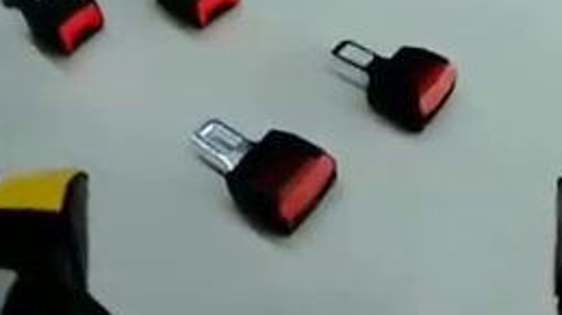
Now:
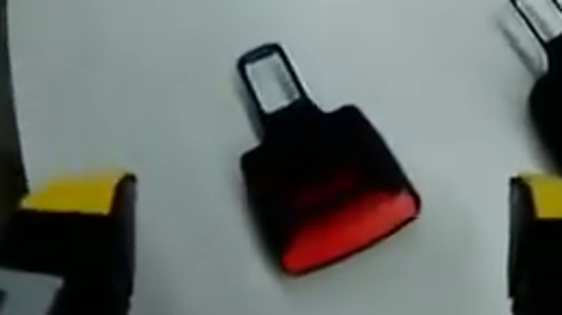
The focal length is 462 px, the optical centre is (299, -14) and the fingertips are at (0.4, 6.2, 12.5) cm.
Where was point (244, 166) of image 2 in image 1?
[228, 182]
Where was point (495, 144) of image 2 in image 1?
[355, 130]
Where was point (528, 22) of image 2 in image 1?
[349, 62]
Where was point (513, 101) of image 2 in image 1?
[357, 105]
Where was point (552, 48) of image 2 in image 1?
[369, 70]
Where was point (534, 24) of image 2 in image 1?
[354, 62]
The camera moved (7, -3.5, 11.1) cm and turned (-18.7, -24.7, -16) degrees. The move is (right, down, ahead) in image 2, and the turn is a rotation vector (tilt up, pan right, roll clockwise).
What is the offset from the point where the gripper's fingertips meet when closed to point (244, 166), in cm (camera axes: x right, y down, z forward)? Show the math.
Same point in image 1: (228, 182)
Lens distortion: too large to triangulate
Depth by eye ≈ 14.9 cm
Right of the camera ≈ -1.9 cm
Down from the camera ≈ 6.1 cm
From the fingertips = (right, down, depth) - fingertips = (-1.9, 6.1, 14.9) - (0.4, 6.2, 12.5) = (-2.3, -0.1, 2.4) cm
Between the fingers? no
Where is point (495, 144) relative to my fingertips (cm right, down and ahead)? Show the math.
Same point in image 1: (355, 130)
Lens distortion: significant, but it mostly cancels in the depth
Corrected for the turn = (355, 130) rotated by (18.7, 24.7, 16) degrees = (545, 24)
Shift in y = 24 - 144 = -120 px
Pixels from centre = 24 - (-14) = 38 px
Depth = (focal length * move down - pixels from centre * move ahead) / shift = (462 * (-3.5) - 38 * 11.1) / (-120) = (-1617 - 421.8) / (-120) = -2038.8 / (-120) = 17.0 cm
Right of the camera ≈ 8.1 cm
Down from the camera ≈ 6.5 cm
From the fingertips = (right, down, depth) - fingertips = (8.1, 6.5, 17.0) - (0.4, 6.2, 12.5) = (7.7, 0.3, 4.5) cm
Between the fingers? no
